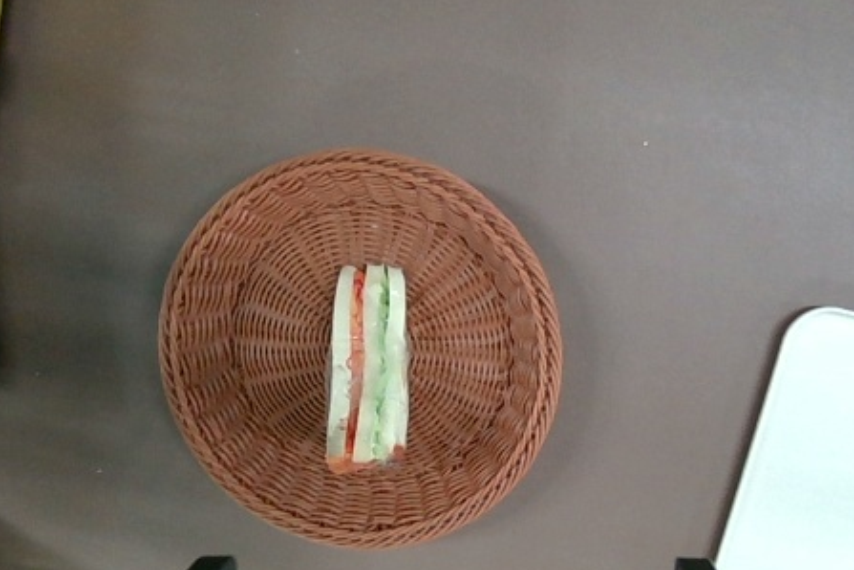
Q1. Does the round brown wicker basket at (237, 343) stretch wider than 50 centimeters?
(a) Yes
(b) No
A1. (b) No

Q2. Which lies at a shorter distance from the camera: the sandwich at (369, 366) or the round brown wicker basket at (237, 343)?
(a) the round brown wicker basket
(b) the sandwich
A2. (b) the sandwich

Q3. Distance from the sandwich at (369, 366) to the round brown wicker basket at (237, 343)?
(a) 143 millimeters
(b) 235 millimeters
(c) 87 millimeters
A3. (a) 143 millimeters

